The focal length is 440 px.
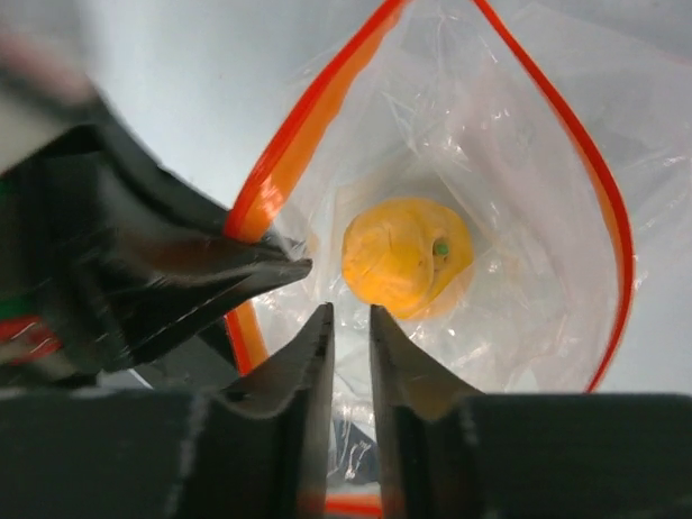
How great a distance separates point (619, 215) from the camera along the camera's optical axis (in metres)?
0.19

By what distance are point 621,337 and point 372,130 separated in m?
0.17

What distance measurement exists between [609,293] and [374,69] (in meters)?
0.16

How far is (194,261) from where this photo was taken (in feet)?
0.42

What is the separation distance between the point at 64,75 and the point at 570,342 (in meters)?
0.24

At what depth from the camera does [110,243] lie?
4.17 inches

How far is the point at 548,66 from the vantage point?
183mm

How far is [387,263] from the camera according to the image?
207mm

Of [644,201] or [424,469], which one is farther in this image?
[644,201]

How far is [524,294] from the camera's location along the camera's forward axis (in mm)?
236

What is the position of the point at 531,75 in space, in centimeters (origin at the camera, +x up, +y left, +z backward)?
(7.9, -8.0, -18.7)

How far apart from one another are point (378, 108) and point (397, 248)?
0.08 m

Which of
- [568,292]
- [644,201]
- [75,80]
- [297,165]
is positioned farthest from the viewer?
[568,292]

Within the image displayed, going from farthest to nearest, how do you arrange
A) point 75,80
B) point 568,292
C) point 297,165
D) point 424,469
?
point 568,292, point 297,165, point 75,80, point 424,469

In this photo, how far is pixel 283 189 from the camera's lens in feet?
0.47

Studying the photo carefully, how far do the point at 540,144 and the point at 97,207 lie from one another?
0.592 feet

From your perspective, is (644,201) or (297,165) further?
(644,201)

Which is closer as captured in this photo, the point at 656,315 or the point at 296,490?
the point at 296,490

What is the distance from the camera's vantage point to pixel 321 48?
229mm

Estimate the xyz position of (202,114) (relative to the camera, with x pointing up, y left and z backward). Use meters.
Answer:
(0.094, 0.093, -0.285)

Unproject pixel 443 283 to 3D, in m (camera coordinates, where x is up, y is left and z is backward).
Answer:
(-0.012, -0.049, -0.221)

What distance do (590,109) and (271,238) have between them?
143mm

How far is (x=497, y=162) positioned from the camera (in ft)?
0.70
